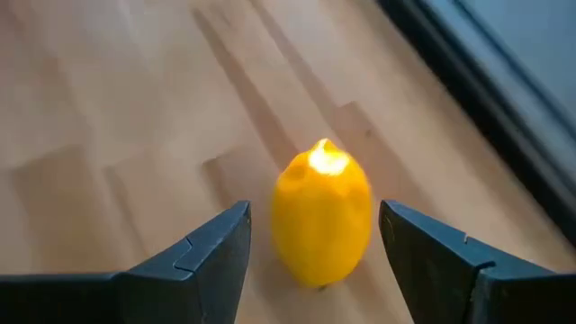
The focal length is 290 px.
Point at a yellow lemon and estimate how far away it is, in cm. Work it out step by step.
Position in the image: (320, 203)
Edge pixels: (321, 139), (321, 285)
Size in the image = 285 - 139 = 146 px
True size ~ 7.1 cm
Depth = focal length * true size / size in the image = 290 * 7.1 / 146 = 14.1 cm
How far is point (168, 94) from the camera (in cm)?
18.9
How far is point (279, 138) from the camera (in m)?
0.188
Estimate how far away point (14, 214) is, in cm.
15.4
